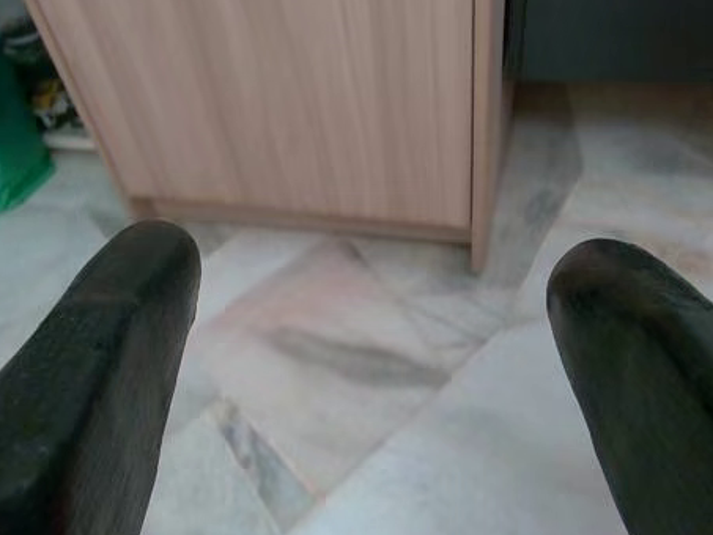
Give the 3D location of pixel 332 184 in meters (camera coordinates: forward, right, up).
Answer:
(0.889, -0.034, 0.116)

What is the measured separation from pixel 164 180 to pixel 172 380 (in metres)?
0.926

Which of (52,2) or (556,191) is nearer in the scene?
(52,2)

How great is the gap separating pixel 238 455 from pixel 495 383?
1.079 ft

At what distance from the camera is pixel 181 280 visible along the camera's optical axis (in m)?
0.095

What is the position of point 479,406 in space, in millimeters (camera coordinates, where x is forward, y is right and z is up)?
(790, 148, -169)

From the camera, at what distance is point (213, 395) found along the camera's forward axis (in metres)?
0.837

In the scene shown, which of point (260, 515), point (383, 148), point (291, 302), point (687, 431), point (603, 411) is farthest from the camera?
point (291, 302)

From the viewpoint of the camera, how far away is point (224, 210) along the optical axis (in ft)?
3.262

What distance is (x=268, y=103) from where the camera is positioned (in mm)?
812

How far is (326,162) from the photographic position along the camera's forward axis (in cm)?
86.2

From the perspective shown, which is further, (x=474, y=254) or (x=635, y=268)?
(x=474, y=254)

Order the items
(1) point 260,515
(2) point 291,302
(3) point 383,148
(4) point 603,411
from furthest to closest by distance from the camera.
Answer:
(2) point 291,302 → (3) point 383,148 → (1) point 260,515 → (4) point 603,411

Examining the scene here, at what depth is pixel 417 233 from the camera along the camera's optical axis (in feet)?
3.047

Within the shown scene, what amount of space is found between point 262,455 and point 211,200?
406 mm

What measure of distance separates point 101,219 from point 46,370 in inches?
45.25

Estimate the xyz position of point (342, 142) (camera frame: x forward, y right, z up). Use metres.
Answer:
(0.830, -0.020, 0.164)

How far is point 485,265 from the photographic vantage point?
95.1 centimetres

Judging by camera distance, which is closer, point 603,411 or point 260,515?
point 603,411

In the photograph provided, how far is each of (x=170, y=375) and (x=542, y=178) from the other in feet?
3.466

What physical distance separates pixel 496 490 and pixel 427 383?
0.157 metres

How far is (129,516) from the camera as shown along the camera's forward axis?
7.5cm

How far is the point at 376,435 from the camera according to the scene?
777mm
